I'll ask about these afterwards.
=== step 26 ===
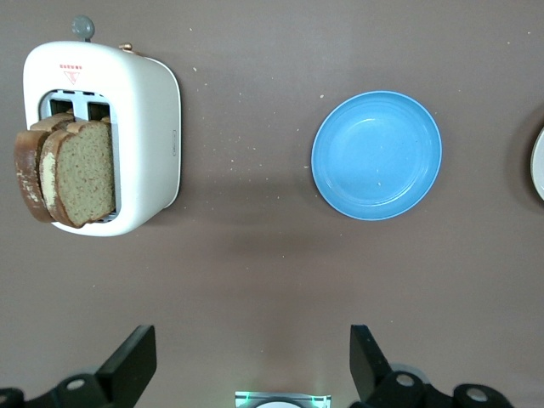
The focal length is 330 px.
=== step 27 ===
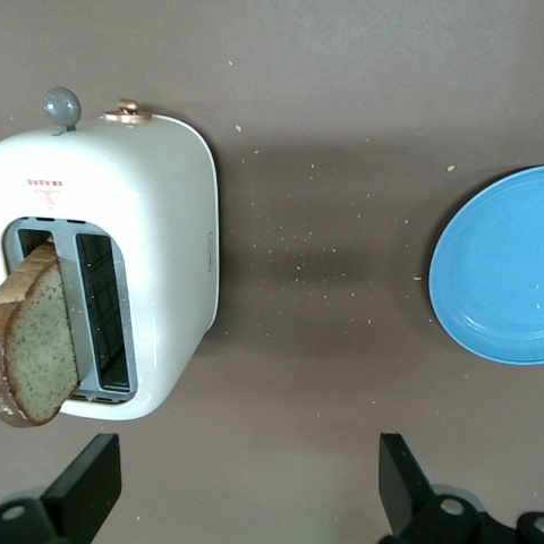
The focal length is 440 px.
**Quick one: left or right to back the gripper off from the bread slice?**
right

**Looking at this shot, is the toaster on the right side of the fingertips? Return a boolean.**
false

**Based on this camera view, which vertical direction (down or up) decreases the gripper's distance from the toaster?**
up

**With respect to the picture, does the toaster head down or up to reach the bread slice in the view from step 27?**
down

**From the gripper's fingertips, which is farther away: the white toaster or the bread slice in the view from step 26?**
the white toaster

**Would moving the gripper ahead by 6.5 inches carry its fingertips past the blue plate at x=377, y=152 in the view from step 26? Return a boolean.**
false

